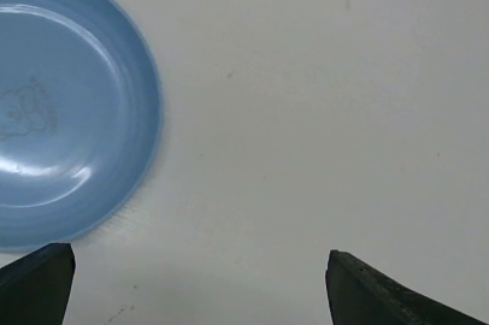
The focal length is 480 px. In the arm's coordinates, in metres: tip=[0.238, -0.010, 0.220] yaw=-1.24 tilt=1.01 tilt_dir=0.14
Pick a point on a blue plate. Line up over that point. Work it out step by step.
Blue plate: pixel (1, 99)
Going straight down, the gripper lands at: (127, 254)
Gap right in the picture ≈ -0.090 m
Gap up in the picture ≈ 0.107 m
Picture right, in the arm's axes = (cos(yaw), sin(yaw)) = (cos(-1.24), sin(-1.24)) = (0.325, -0.946)
Picture up, in the arm's axes = (-sin(yaw), cos(yaw)) = (0.946, 0.325)
Move = gap right × picture right + gap up × picture up = -0.090 × (0.325, -0.946) + 0.107 × (0.946, 0.325) = (0.072, 0.120) m
Target = tip + move = (0.238, -0.010) + (0.072, 0.120) = (0.310, 0.110) m
Length of the move = √(0.072² + 0.120²) = 0.140 m
Lined up already (within 0.02 m)? 0.140 ≥ 0.02, so no
